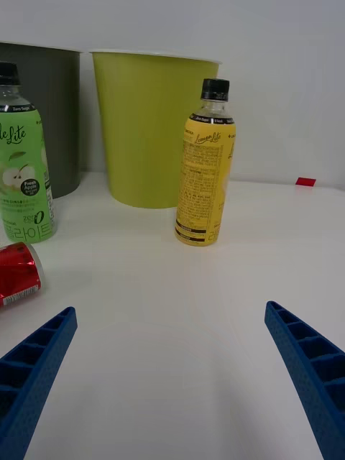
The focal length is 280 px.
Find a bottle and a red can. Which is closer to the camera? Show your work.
Bottle: at (208, 144), depth ≈ 32.0 cm
Red can: at (21, 270), depth ≈ 25.9 cm
Depths: 25.9 < 32.0
Closer to the camera: red can
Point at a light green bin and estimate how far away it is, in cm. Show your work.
Location: (144, 112)
Endpoints: (135, 205), (155, 53)
Apparent size = √((155 - 135)² + (205 - 53)²) = 153 px
Physical size ≈ 22.7 cm
Depth = focal length · physical size / apparent size = 280 · 22.7 / 153 = 41.5 cm
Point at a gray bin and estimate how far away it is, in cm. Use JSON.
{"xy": [53, 82], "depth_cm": 39.7}
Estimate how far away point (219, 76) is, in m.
0.54
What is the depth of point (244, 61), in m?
0.53
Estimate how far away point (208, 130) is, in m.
0.31
